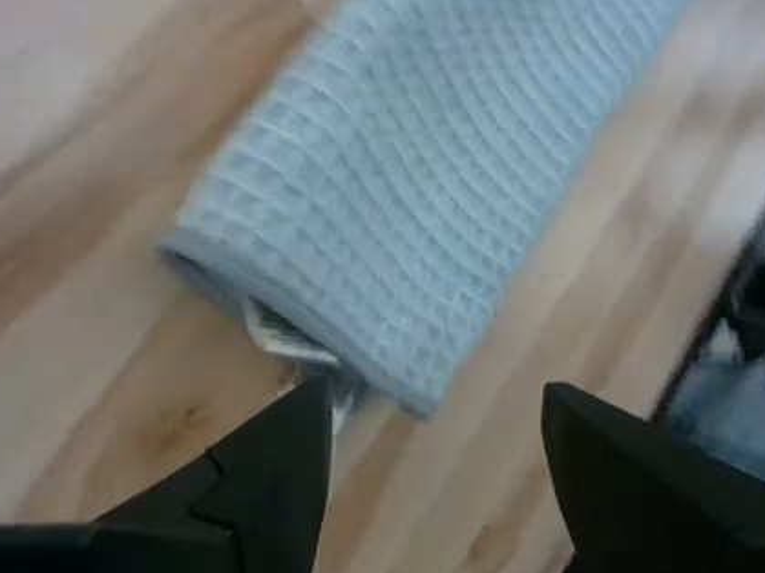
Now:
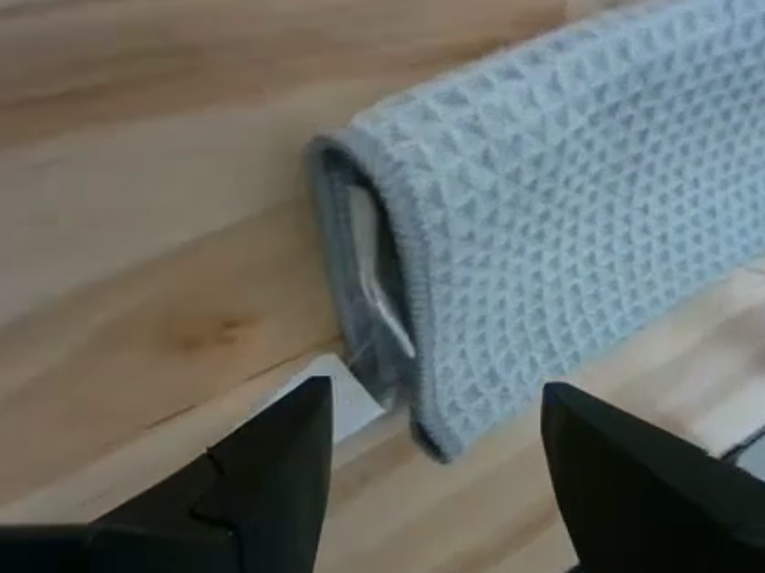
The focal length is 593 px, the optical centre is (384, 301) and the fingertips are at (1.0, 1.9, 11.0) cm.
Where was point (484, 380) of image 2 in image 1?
[426, 337]
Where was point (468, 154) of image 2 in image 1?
[272, 197]
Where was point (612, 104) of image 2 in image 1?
[384, 72]
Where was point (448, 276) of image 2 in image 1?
[321, 292]
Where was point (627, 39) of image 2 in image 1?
[361, 17]
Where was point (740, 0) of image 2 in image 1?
out of view
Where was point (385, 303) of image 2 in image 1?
[287, 341]
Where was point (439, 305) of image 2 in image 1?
[332, 315]
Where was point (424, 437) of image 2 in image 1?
[406, 408]
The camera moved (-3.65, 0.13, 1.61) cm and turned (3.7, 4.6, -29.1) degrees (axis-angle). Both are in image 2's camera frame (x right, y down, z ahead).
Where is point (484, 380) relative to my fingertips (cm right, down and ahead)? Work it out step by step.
Same point in image 1: (426, 337)
Lens distortion: small
Without the rotation = (426, 337) rotated by (-3.7, -4.6, 29.1) degrees = (348, 378)
Disparity in x = 348 - 484 = -136 px
Pixels from centre = 348 - 384 = -36 px
Depth = (focal length · move right - pixels from centre · move ahead) / disparity = (593 · (-3.65) - (-36) · 1.61) / (-136) = (-2164.45 - (-57.96)) / (-136) = -2106.49 / (-136) = 15.5 cm
Right of the camera = (x - centre x) · depth / focal length = (484 - 384) · 15.5 / 593 = 2.6 cm
Down from the camera = (y - centre y) · depth / focal length = (380 - 301) · 15.5 / 593 = 2.1 cm
Offset = (right, down, depth) - fingertips = (2.6, 2.1, 15.5) - (1.0, 1.9, 11.0) = (1.6, 0.2, 4.5) cm
If I closed now, would that point be between the fingertips? no
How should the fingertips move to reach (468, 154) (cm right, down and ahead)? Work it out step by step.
Same point in image 1: (272, 197)
Lens distortion: small
Without the rotation = (272, 197) rotated by (-3.7, -4.6, 29.1) degrees = (281, 180)
Disparity in x = 281 - 468 = -187 px
Pixels from centre = 281 - 384 = -103 px
Depth = (focal length · move right - pixels from centre · move ahead) / disparity = (593 · (-3.65) - (-103) · 1.61) / (-187) = (-2164.45 - (-165.83)) / (-187) = -1998.62 / (-187) = 10.7 cm
Right of the camera = (x - centre x) · depth / focal length = (468 - 384) · 10.7 / 593 = 1.5 cm
Down from the camera = (y - centre y) · depth / focal length = (154 - 301) · 10.7 / 593 = -2.7 cm
Offset = (right, down, depth) - fingertips = (1.5, -2.7, 10.7) - (1.0, 1.9, 11.0) = (0.5, -4.6, -0.3) cm
If I closed now, would that point be between the fingertips? no
